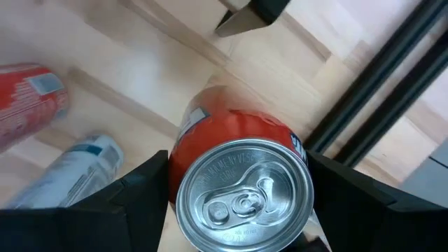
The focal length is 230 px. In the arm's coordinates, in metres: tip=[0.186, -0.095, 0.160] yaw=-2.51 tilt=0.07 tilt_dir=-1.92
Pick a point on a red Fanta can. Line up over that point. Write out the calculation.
Red Fanta can: pixel (241, 183)
Spot straight below the gripper: (246, 163)
Gap right in the picture ≈ -0.005 m
Gap up in the picture ≈ 0.004 m
Picture right, in the arm's axes = (cos(yaw), sin(yaw)) = (cos(-2.51), sin(-2.51)) = (-0.807, -0.590)
Picture up, in the arm's axes = (-sin(yaw), cos(yaw)) = (0.590, -0.807)
Move = gap right × picture right + gap up × picture up = -0.005 × (-0.807, -0.590) + 0.004 × (0.590, -0.807) = (0.006, 0.000) m
Goal = tip + move = (0.186, -0.095) + (0.006, 0.000) = (0.192, -0.095) m
Length of the move = √(0.006² + 0.000²) = 0.006 m
Already lined up (within 0.02 m)? 0.006 < 0.02, so yes
